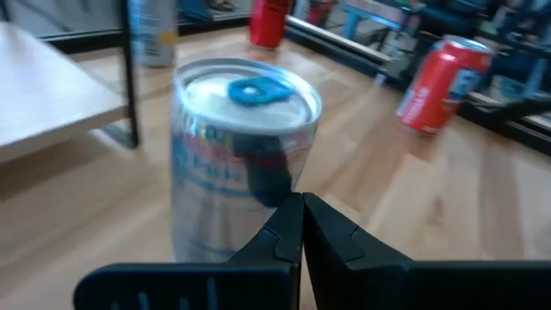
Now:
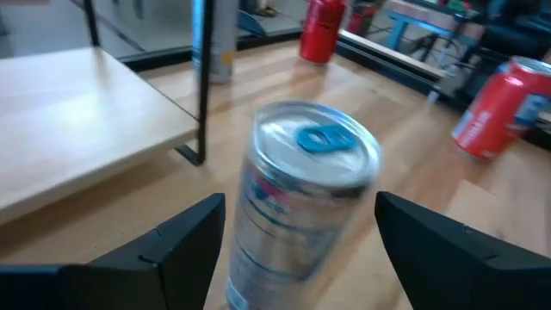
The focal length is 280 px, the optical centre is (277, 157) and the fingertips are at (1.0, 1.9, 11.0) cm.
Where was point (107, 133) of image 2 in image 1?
[20, 110]
